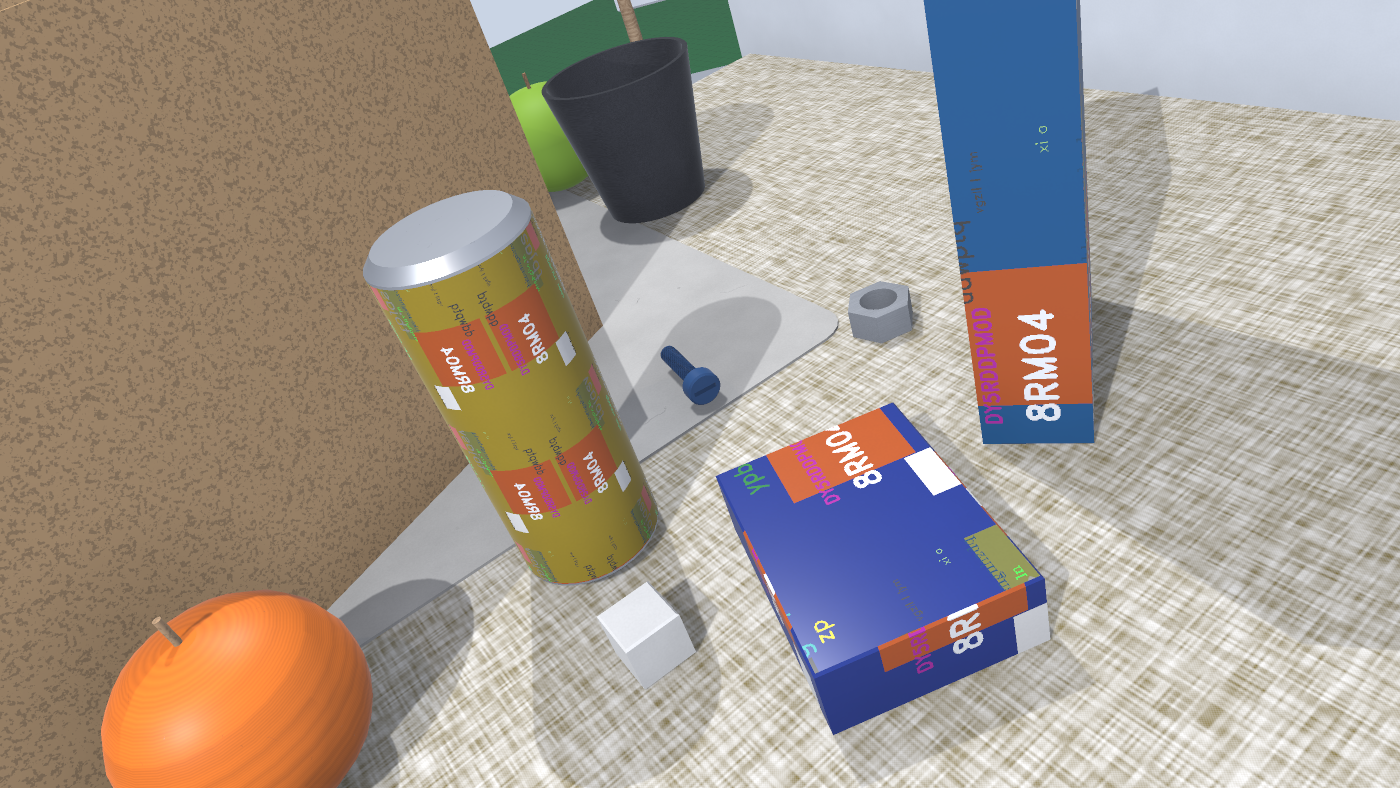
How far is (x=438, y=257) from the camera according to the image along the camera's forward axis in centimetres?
25.3

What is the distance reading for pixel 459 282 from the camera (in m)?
0.254

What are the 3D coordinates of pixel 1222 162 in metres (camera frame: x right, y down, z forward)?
(0.248, -0.110, 0.435)

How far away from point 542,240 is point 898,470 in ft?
0.434

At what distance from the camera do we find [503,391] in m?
0.275

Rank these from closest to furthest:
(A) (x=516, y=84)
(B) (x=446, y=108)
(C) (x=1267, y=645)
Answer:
(C) (x=1267, y=645), (B) (x=446, y=108), (A) (x=516, y=84)

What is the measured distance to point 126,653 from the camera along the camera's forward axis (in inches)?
11.71

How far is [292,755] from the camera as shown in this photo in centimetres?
25.4

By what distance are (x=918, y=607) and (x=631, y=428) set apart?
0.178 metres

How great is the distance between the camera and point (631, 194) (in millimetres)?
549

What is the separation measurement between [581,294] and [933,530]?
24.7 cm

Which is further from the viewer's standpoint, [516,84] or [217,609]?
[516,84]

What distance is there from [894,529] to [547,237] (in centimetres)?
23.7

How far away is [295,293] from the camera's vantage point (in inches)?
13.07

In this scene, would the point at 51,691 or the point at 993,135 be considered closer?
the point at 993,135

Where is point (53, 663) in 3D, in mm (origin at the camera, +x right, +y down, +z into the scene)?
(-197, 82, 280)

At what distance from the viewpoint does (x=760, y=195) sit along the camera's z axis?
550mm
